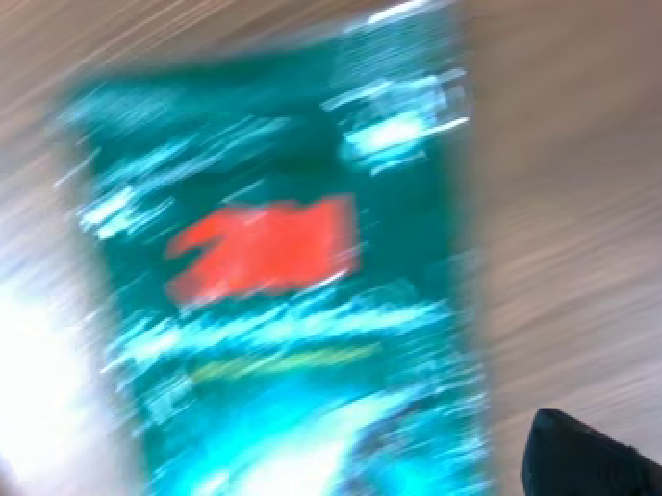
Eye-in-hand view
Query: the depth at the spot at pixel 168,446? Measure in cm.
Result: 25.0 cm
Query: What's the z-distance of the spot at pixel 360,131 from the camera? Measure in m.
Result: 0.238 m
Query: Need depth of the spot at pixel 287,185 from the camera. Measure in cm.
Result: 23.9 cm
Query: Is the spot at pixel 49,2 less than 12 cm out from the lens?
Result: no
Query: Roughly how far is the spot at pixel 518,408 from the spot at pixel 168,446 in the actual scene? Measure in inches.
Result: 5.3 in
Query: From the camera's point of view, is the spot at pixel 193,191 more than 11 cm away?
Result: yes
